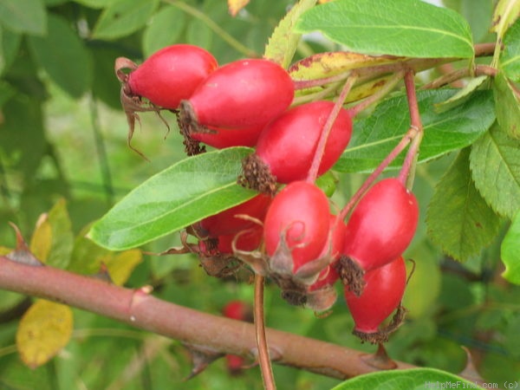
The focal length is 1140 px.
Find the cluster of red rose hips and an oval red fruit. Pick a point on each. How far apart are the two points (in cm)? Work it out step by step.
Cluster of red rose hips: pixel (280, 159), depth ≈ 17.3 cm
Oval red fruit: pixel (241, 94), depth ≈ 17.4 cm
Difference across the image ≈ 1.2 cm
Depth difference = 17.4 − 17.3 = 0.1 cm
Total distance = √(difference across the image² + depth difference²) = √(1.2² + 0.1²) = 1.2 cm
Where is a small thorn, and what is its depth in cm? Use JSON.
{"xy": [200, 358], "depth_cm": 24.1}
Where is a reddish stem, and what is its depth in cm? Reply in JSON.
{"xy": [328, 129], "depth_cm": 17.4}
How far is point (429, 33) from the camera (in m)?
0.19
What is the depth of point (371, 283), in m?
0.18
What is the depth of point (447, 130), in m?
0.20
